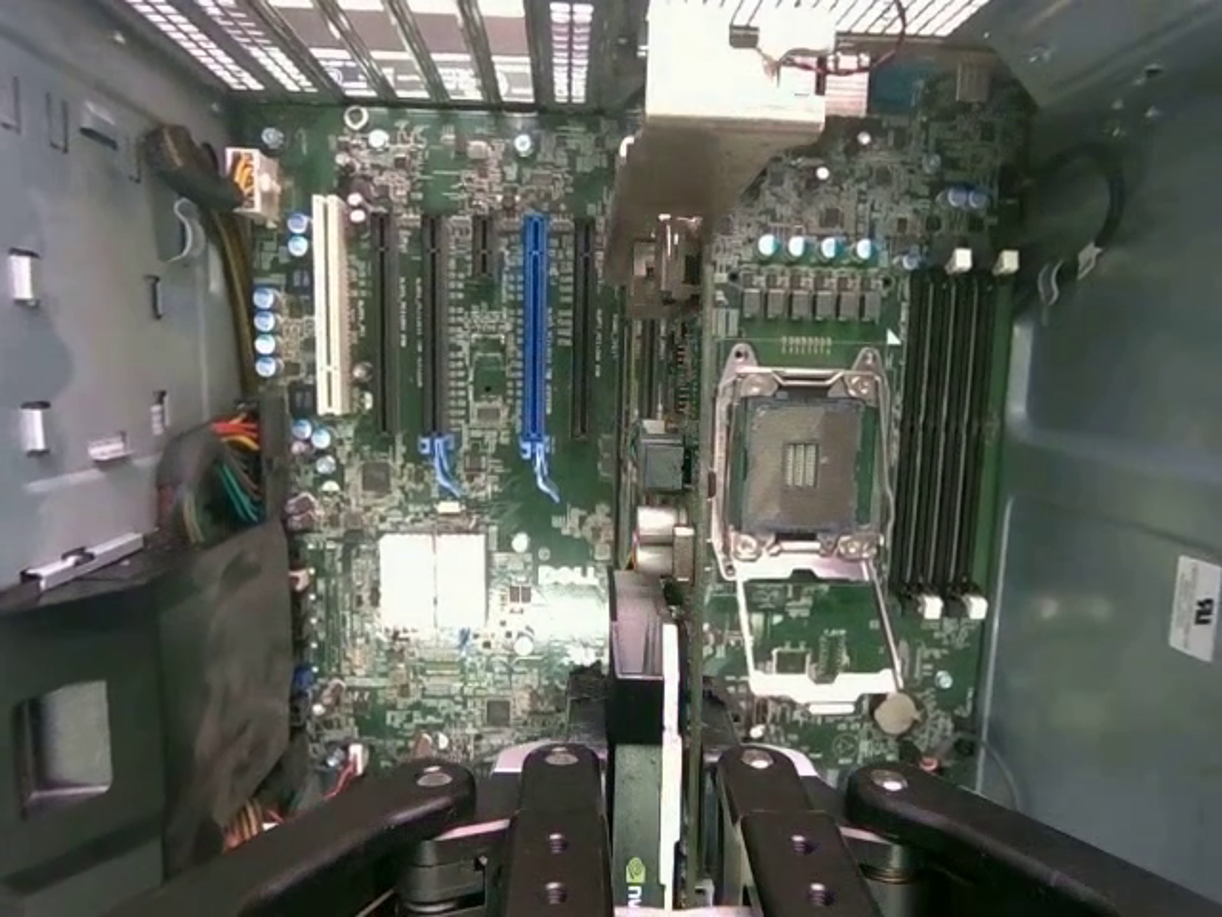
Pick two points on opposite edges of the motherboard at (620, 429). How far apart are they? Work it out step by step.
Real size: about 30.3 cm
Edges: (294, 439), (998, 418)
Size in pixels = sqrt((998 - 294)^2 + (439 - 418)^2) = 704 px
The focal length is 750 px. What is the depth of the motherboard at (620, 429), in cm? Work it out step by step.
Distance = focal length * real size / size in pixels = 750 * 30.3 / 704 = 32.3 cm
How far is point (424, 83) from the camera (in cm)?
27.7
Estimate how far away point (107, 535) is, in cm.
22.3
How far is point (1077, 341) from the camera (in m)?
0.286
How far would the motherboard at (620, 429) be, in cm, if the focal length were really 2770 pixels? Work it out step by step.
Distance = focal length * real size / size in pixels = 2770 * 30.3 / 704 = 119.2 cm
